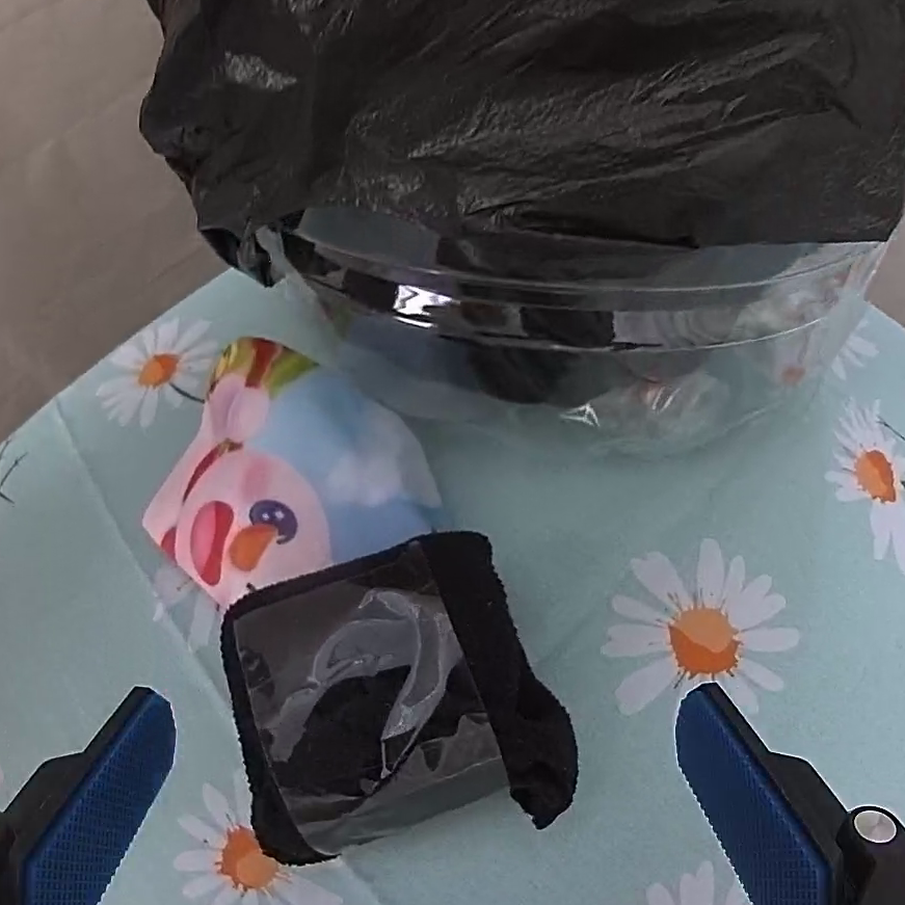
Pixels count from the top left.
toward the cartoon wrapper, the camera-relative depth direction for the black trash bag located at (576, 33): farther
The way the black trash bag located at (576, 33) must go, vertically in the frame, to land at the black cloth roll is down.
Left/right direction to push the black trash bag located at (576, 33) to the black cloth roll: left.
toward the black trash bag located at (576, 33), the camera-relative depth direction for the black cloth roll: closer
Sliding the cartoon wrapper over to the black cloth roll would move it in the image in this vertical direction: down.
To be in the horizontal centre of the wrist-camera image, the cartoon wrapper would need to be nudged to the right.
